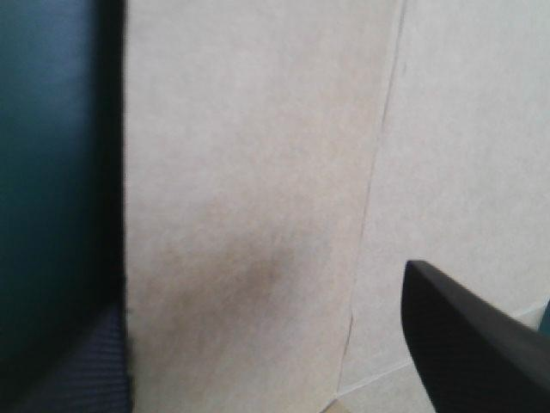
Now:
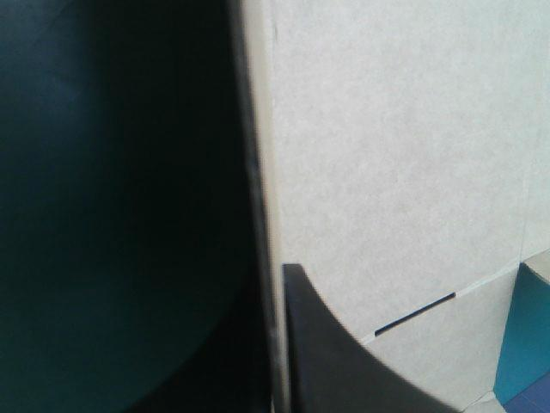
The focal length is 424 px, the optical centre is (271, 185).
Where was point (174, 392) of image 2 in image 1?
on the gripper
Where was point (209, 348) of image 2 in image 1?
on the gripper
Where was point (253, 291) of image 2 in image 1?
on the gripper
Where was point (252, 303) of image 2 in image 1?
on the gripper
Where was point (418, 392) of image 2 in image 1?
on the gripper
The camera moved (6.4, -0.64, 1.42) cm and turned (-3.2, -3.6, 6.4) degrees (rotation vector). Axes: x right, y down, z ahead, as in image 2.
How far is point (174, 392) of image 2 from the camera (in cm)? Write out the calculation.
Match in image 1: it moves with the camera, so can't triangulate
Estimated depth ≈ 6.3 cm
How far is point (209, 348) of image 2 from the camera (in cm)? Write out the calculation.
Match in image 1: it moves with the camera, so can't triangulate
Estimated depth ≈ 7.8 cm
